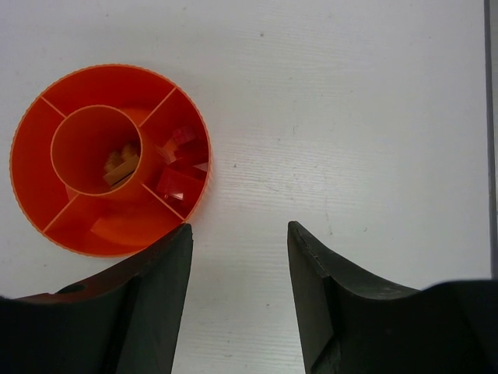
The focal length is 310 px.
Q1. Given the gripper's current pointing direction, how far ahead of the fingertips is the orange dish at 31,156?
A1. around 9.1 cm

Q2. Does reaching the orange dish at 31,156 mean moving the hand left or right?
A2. left

